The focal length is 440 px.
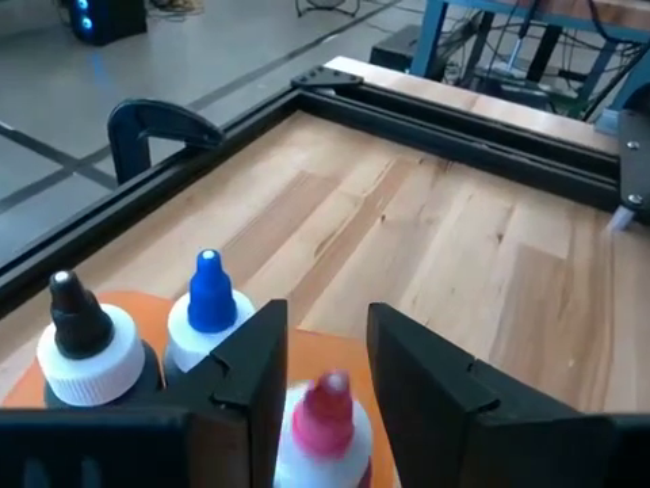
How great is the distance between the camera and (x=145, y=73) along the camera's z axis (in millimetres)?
2575

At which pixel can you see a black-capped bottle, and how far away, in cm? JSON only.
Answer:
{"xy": [81, 344], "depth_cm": 12.1}

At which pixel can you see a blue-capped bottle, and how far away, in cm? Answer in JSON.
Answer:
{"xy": [209, 305], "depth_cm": 12.7}

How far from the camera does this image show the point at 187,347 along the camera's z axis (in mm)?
130

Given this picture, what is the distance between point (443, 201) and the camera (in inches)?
15.37

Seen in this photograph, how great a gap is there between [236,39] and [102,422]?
11.691ft

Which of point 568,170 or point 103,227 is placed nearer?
point 103,227

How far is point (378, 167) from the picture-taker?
0.423m

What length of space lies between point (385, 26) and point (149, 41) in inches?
72.79

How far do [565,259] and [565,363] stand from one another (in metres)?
0.106

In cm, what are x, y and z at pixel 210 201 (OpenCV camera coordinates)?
(-9.3, -3.5, 35.2)

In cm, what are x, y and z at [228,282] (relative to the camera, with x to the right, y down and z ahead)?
(-2.9, 1.1, 12.9)

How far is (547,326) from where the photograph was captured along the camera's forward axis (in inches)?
11.38

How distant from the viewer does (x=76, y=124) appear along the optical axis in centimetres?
205.3

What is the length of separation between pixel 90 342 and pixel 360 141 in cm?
37.9

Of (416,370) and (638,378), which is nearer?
(416,370)

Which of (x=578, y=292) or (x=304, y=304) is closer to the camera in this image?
(x=304, y=304)

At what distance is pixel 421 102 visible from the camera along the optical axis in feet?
1.615

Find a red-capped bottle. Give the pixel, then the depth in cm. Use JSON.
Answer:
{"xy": [325, 415], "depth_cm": 10.4}

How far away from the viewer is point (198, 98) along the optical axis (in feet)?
7.752
